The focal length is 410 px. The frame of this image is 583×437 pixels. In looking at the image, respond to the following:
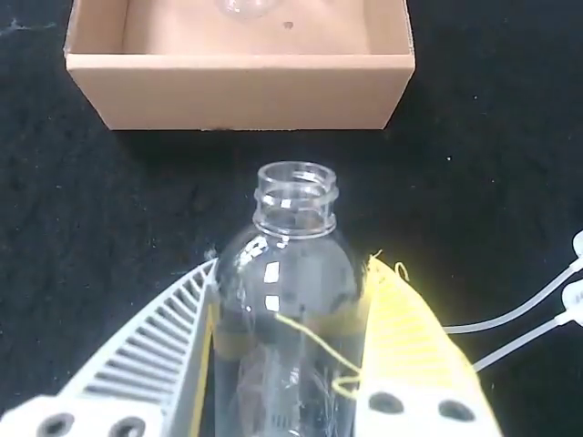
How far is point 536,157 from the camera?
24.6 cm

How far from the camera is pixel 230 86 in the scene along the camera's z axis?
0.666 ft

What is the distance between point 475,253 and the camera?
0.724ft

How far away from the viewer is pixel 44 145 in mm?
238

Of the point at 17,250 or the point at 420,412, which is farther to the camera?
the point at 17,250

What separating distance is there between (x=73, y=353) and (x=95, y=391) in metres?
0.136

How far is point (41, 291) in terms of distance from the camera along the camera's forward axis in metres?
0.206

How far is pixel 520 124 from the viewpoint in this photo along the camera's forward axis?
0.837 feet

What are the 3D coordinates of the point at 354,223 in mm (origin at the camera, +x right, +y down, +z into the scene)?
(40, 6, 225)

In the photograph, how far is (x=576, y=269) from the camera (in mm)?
216

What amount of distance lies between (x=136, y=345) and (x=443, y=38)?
280mm

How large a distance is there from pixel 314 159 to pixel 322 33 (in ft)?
0.319

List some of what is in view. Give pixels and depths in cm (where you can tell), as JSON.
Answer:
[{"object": "clear bottle", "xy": [290, 301]}, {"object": "cardboard box", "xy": [239, 89], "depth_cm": 20.6}]

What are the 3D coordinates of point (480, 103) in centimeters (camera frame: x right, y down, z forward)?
(12.5, -6.9, 26.1)

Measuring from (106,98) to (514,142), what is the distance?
23.2 centimetres

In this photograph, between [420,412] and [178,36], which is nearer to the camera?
[420,412]

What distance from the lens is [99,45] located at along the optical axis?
0.737ft
